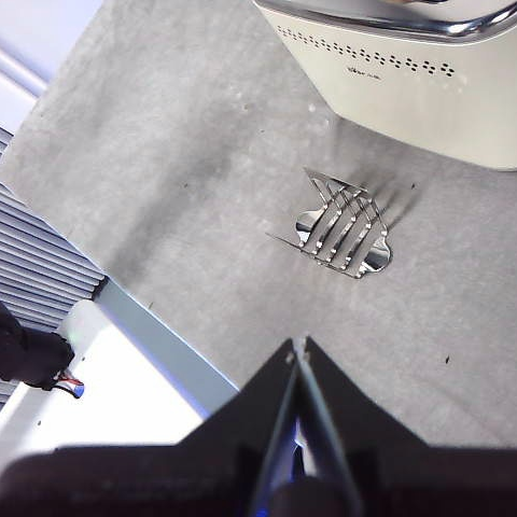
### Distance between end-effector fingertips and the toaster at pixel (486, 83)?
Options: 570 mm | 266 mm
266 mm

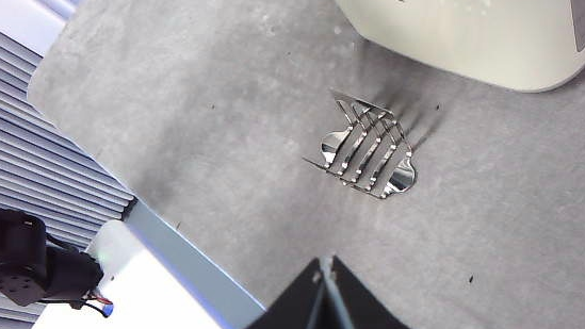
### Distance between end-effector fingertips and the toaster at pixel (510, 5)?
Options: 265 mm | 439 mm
265 mm

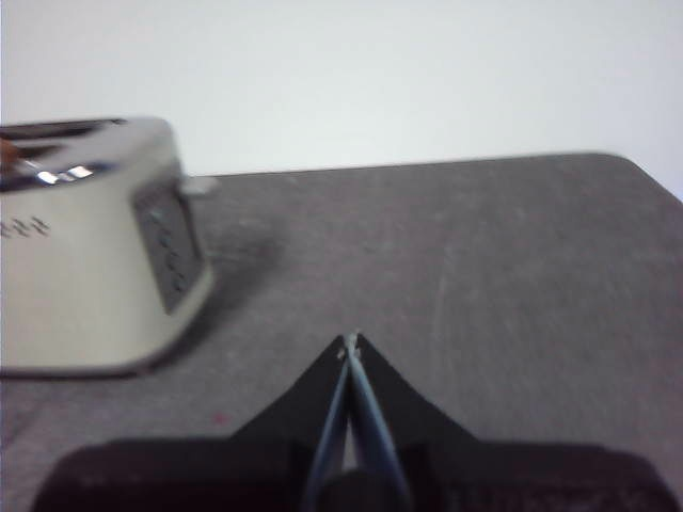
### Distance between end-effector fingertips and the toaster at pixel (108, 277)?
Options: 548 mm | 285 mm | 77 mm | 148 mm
285 mm

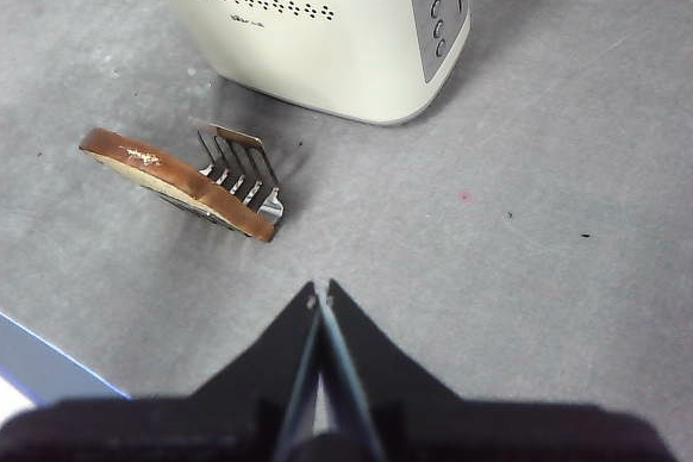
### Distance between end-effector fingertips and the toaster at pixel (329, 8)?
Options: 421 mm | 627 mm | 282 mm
282 mm

